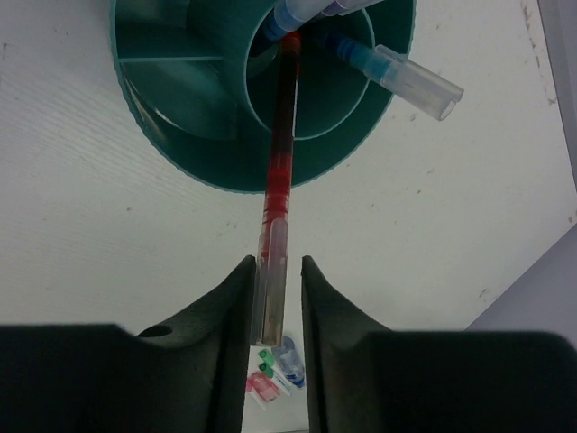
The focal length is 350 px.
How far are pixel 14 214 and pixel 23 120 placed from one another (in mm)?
68

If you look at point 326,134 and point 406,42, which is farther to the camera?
point 326,134

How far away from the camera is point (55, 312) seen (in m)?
0.295

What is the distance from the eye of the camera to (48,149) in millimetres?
224

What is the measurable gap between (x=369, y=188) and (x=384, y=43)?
0.684 feet

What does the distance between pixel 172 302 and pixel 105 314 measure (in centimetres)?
6.0

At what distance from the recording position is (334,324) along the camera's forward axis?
0.078 meters

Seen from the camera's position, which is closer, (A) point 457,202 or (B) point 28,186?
(B) point 28,186

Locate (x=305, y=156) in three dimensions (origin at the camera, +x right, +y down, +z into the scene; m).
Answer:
(0.007, -0.039, 0.217)

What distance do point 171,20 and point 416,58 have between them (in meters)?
0.217

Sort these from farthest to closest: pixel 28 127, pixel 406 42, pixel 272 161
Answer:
pixel 28 127
pixel 406 42
pixel 272 161

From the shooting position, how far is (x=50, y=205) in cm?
24.4

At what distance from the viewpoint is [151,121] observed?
0.193 m

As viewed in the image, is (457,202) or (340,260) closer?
(340,260)

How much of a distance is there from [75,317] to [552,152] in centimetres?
65.5

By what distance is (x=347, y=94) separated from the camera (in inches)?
6.59

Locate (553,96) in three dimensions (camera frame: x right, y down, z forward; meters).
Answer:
(0.333, -0.158, 0.447)

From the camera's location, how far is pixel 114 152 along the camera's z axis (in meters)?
0.244

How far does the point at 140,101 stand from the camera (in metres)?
0.202

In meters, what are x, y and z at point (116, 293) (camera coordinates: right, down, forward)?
(-0.159, 0.067, 0.313)

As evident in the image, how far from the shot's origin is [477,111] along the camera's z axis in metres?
0.396

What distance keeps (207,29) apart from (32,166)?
6.10 inches

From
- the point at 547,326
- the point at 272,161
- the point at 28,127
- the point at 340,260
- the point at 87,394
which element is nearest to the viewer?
the point at 87,394
